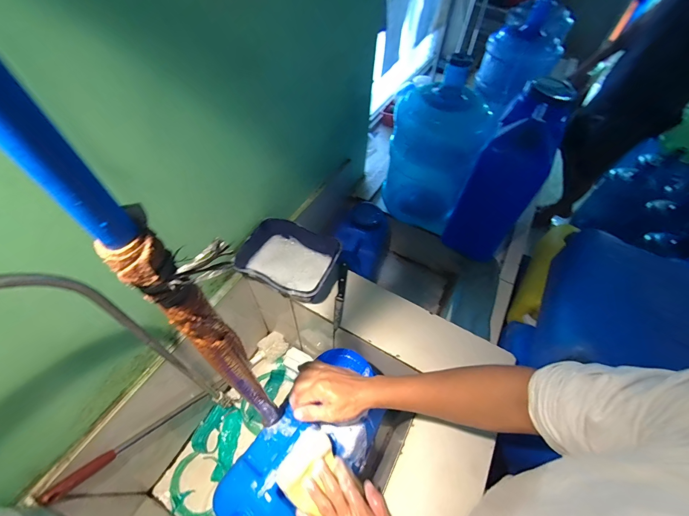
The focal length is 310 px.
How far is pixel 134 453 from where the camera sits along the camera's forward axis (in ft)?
2.613

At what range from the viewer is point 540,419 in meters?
0.340

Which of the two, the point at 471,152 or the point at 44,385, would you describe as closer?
the point at 44,385

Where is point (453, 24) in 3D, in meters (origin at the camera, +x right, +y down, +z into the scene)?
(0.596, -1.274, 1.689)

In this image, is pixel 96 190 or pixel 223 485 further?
pixel 223 485

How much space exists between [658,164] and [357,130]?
2.167m

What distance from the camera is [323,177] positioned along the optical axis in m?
0.940

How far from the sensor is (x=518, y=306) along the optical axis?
85.0 centimetres

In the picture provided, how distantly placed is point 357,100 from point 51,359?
0.986m

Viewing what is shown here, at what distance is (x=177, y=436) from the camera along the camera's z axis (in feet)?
2.808

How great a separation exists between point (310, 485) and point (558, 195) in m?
2.445

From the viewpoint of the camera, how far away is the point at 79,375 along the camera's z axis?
1.891 feet

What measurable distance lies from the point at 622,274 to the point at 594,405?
57.0 centimetres

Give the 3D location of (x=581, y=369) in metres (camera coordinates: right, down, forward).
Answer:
(0.253, 0.119, 0.331)

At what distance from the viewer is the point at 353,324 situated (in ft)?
2.212

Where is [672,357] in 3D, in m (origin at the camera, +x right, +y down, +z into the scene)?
(0.646, 0.196, 0.611)

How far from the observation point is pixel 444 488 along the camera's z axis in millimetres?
516

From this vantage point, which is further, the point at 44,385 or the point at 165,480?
the point at 165,480

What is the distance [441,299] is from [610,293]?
507mm

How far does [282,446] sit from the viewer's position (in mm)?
548

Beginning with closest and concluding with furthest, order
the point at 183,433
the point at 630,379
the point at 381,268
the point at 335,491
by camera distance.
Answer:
1. the point at 630,379
2. the point at 335,491
3. the point at 183,433
4. the point at 381,268

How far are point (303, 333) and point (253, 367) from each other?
0.184 m

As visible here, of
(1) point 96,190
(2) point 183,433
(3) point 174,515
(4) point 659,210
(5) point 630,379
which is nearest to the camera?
(1) point 96,190
